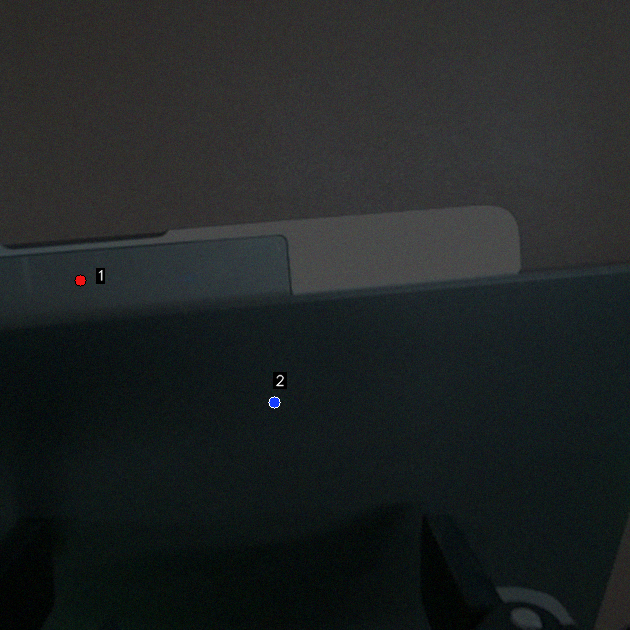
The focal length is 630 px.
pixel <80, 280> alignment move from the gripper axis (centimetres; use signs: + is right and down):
-5.7, -6.3
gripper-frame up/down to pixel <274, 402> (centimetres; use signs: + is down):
-3.6
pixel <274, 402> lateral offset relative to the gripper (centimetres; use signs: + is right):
+0.9
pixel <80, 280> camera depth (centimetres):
21.2
